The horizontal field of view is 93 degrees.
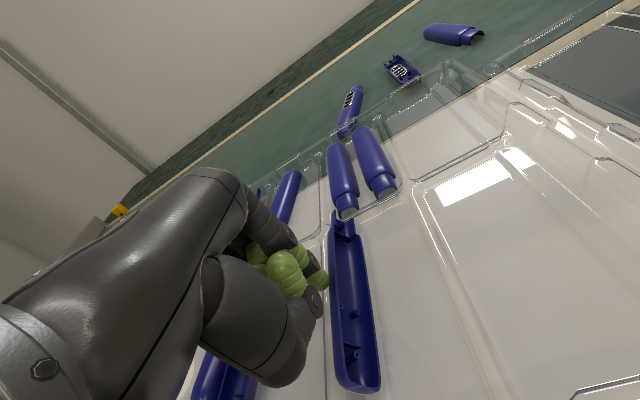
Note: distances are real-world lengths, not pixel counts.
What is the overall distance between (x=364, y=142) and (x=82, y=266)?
0.265 meters

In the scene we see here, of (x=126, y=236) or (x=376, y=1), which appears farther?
(x=376, y=1)

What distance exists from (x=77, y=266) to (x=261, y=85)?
1.062m

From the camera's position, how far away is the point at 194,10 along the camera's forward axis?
35.75 inches

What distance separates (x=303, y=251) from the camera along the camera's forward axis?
0.172m

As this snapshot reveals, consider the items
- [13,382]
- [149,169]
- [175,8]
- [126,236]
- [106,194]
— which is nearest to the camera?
[13,382]

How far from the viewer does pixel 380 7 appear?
77.9 cm

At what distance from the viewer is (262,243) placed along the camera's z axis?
0.513 ft

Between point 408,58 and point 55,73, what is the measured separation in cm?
117.4

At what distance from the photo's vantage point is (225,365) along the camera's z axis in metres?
0.213

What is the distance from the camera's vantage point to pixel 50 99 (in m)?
1.061

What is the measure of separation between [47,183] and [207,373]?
1.511 m

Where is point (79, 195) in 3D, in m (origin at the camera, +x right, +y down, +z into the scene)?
(-1.031, -0.019, 1.308)

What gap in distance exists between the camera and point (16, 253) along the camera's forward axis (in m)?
1.469

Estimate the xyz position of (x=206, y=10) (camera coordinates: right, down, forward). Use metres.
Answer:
(-0.338, -0.564, 0.909)

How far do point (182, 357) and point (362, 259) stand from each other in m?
0.152

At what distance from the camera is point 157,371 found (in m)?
0.067

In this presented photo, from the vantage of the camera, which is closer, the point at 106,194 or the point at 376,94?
the point at 376,94

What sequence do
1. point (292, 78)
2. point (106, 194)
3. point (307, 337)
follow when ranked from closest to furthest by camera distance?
point (307, 337), point (292, 78), point (106, 194)

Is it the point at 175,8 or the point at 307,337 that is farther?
the point at 175,8

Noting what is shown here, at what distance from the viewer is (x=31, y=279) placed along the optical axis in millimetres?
70

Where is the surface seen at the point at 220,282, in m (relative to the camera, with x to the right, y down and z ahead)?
(-0.030, 0.025, 0.093)
